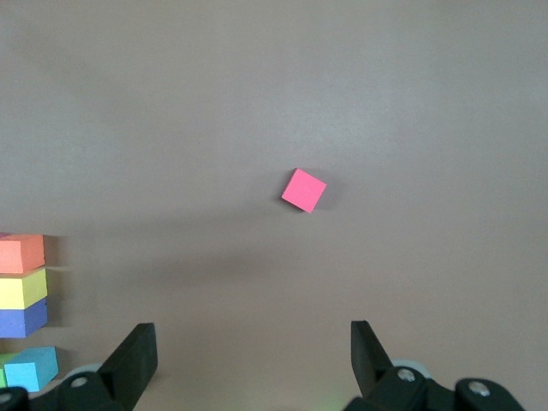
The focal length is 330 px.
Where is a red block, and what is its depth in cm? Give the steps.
Position in the image: (20, 255)
Opposite edges: (22, 235), (22, 272)
Size in pixels = 272 - 235 = 37 px
Physical size ≈ 7.1 cm
Depth = focal length · physical size / size in pixels = 330 · 7.1 / 37 = 63.3 cm
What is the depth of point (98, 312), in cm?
68.5
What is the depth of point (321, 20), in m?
0.606
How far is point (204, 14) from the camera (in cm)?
60.6
